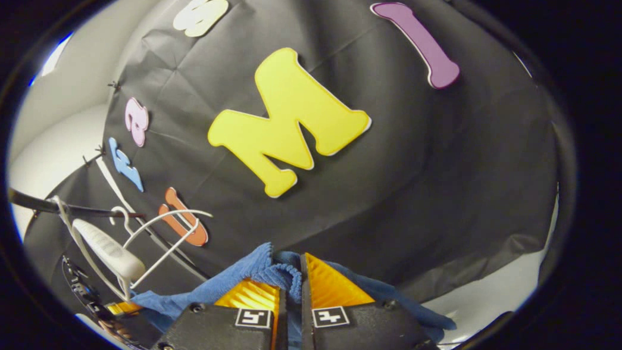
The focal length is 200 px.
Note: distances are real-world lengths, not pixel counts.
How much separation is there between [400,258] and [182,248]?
1024 mm

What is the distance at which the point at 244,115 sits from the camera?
0.410 m

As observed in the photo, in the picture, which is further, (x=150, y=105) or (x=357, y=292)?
(x=150, y=105)

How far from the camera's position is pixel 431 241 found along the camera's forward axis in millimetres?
516

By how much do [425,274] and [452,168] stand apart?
55.2 centimetres

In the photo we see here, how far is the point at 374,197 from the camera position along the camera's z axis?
451 millimetres

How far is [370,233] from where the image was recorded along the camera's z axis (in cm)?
50.7

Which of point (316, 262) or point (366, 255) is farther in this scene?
point (366, 255)

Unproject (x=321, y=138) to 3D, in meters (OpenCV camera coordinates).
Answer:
(0.023, -0.088, 0.403)

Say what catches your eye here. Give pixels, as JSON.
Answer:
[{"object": "white wall", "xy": [58, 134]}]

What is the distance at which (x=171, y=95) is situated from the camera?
0.429 metres

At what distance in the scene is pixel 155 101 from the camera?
444mm

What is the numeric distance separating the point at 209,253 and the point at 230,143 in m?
0.628

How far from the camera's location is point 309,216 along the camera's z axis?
508 millimetres

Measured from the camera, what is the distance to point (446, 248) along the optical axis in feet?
1.752

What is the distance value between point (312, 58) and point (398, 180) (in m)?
0.370

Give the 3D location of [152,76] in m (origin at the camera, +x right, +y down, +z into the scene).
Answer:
(-0.555, -0.419, 0.406)

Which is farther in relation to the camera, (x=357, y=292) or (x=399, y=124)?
(x=399, y=124)
